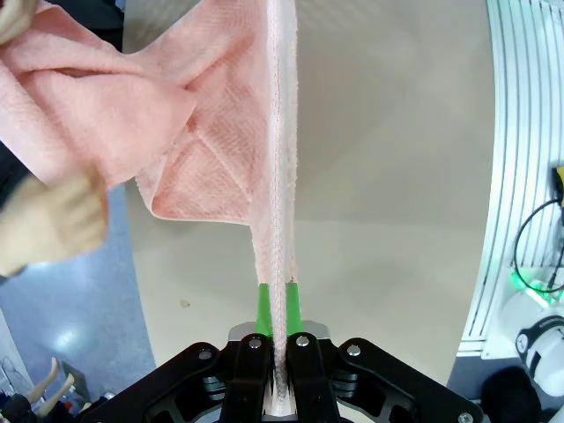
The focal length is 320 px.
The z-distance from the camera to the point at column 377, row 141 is 0.42 meters.
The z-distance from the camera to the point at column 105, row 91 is 0.31 meters.
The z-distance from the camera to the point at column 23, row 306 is 2.06 meters.
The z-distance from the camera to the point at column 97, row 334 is 1.89 meters.
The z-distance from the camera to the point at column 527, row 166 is 0.51 meters.
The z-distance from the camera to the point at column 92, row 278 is 1.76 meters.
